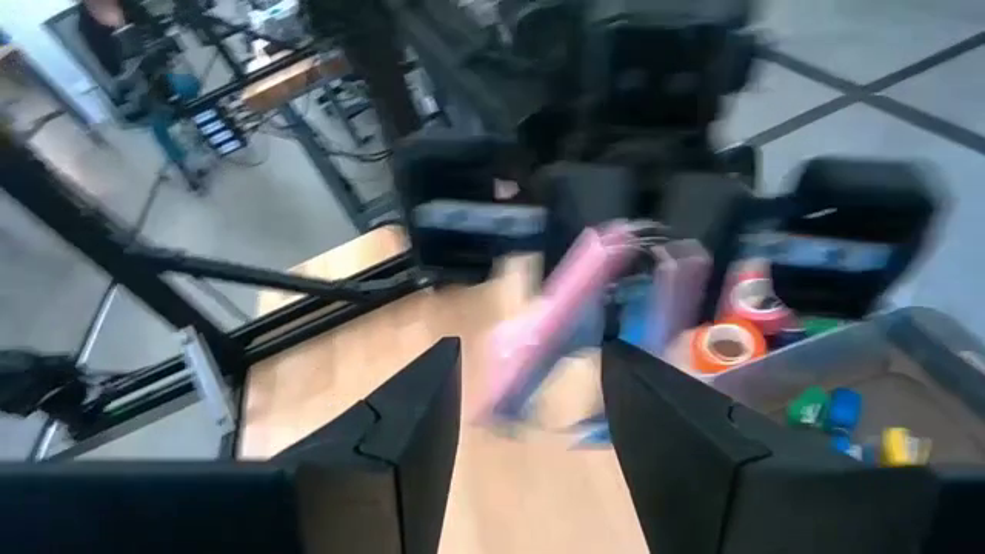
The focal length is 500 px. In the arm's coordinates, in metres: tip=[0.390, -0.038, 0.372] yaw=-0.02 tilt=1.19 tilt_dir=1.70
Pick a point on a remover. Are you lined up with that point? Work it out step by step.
Remover: pixel (554, 314)
Going straight down, the gripper lands at: (538, 360)
Offset right in the image ≈ 0.007 m
Offset up in the image ≈ 0.004 m
Image right, in the arm's axes = (cos(yaw), sin(yaw)) = (cos(-0.02), sin(-0.02)) = (1.000, -0.020)
Image up, in the arm's axes = (-sin(yaw), cos(yaw)) = (0.020, 1.000)
Move = offset right * image right + offset up * image up = 0.007 * (1.000, -0.020) + 0.004 * (0.020, 1.000) = (0.007, 0.004) m
New position = tip + move = (0.390, -0.038) + (0.007, 0.004) = (0.397, -0.034) m
Length of the move = sqrt(0.007^2 + 0.004^2) = 0.008 m
Lined up (within 0.02 m)? 0.008 < 0.02, so yes
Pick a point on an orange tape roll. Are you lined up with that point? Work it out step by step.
Orange tape roll: pixel (724, 342)
Going straight down, the gripper lands at: (538, 360)
Offset right in the image ≈ 0.103 m
Offset up in the image ≈ 0.239 m
Image right, in the arm's axes = (cos(yaw), sin(yaw)) = (cos(-0.02), sin(-0.02)) = (1.000, -0.020)
Image up, in the arm's axes = (-sin(yaw), cos(yaw)) = (0.020, 1.000)
Move = offset right * image right + offset up * image up = 0.103 * (1.000, -0.020) + 0.239 * (0.020, 1.000) = (0.108, 0.237) m
New position = tip + move = (0.390, -0.038) + (0.108, 0.237) = (0.498, 0.199) m
Length of the move = sqrt(0.108^2 + 0.237^2) = 0.260 m
Lined up (within 0.02 m)? 0.260 >= 0.02, so no
